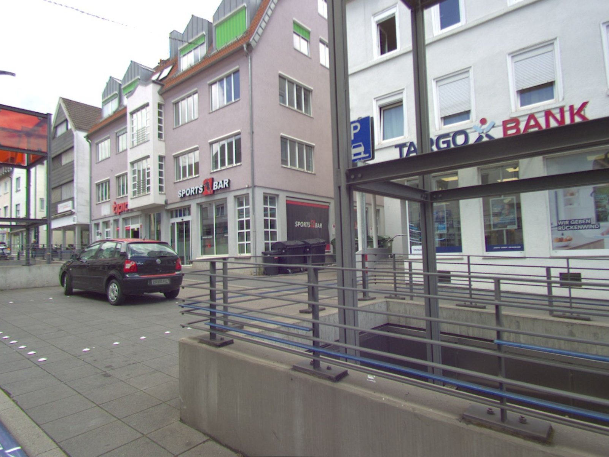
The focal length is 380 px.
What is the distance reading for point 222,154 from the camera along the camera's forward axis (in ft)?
69.5

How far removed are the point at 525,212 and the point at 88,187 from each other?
3124 cm

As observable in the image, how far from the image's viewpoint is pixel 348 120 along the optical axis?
2.96m

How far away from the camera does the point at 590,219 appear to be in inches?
380

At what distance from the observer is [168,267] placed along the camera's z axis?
857cm

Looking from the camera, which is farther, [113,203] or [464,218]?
[113,203]

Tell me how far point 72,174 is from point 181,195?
16118mm

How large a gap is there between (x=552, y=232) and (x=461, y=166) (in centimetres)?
286

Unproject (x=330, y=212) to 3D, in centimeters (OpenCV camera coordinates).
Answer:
(142, -85, 2132)

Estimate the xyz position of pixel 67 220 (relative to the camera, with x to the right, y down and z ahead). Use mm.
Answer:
(-19840, -654, 30630)

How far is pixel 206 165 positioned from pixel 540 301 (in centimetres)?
1502

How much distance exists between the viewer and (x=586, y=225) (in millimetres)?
9682

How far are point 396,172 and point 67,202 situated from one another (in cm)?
3451

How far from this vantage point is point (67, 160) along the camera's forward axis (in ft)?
104

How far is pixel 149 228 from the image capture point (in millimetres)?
23138

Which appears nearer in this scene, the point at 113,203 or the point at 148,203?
the point at 148,203

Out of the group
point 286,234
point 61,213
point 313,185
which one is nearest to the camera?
point 286,234

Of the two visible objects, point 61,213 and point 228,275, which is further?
point 61,213

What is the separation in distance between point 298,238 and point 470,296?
9959 mm

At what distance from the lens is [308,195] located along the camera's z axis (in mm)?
19809

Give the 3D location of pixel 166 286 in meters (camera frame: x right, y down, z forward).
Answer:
(-3.16, 1.30, 8.54)

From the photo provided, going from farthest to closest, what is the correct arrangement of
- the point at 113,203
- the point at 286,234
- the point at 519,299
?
the point at 113,203 > the point at 286,234 > the point at 519,299

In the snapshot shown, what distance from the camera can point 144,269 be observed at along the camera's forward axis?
8.19 metres
